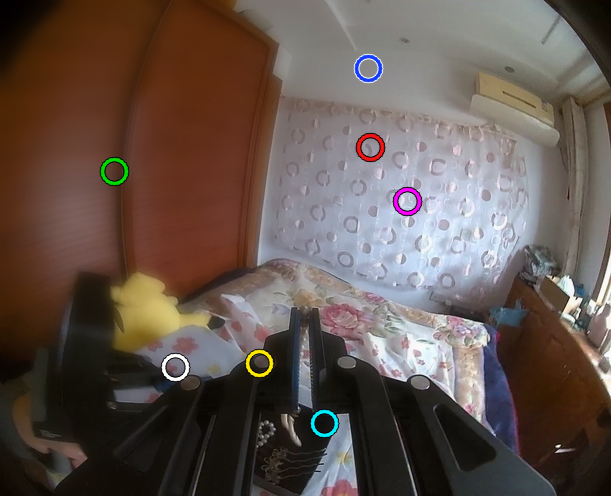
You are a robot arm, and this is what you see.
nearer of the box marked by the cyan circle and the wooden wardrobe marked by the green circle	The box.
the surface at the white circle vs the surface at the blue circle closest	The surface at the white circle.
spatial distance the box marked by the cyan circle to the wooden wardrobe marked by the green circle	91 cm.
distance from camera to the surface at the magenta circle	173 cm.
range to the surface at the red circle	175 cm.
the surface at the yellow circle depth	8 cm.
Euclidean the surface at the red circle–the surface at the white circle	194 cm.
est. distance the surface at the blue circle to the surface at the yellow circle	234 cm.
